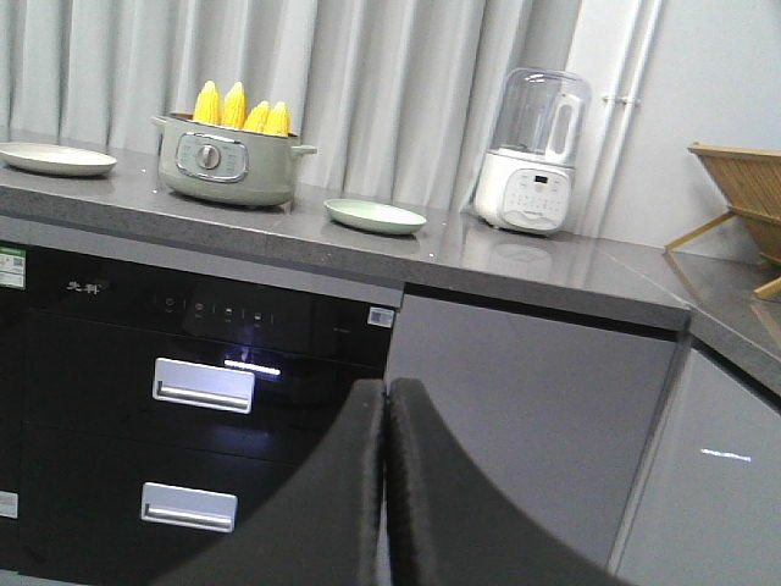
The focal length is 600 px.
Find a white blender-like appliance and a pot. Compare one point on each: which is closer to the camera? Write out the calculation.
White blender-like appliance: at (525, 186), depth: about 134.6 cm
Pot: at (217, 164), depth: about 100.9 cm
Compare the depths: 100.9 < 134.6
Closer: pot
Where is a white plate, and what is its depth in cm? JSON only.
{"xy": [17, 155], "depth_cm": 101.9}
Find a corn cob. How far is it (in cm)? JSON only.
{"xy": [208, 104], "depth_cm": 115.1}
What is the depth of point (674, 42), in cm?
146.8
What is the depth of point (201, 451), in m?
1.051
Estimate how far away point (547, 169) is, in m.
1.345
